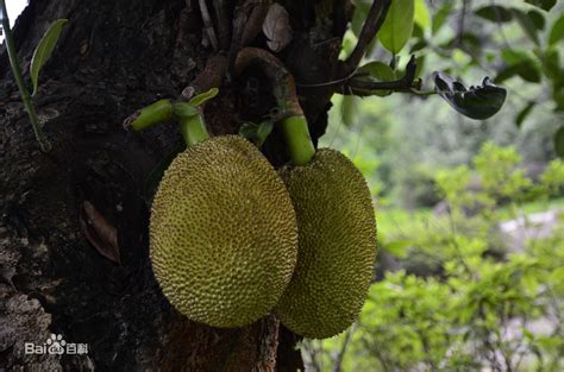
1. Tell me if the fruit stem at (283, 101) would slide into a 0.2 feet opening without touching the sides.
yes
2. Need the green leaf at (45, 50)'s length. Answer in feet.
0.4
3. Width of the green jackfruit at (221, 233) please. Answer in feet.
0.7
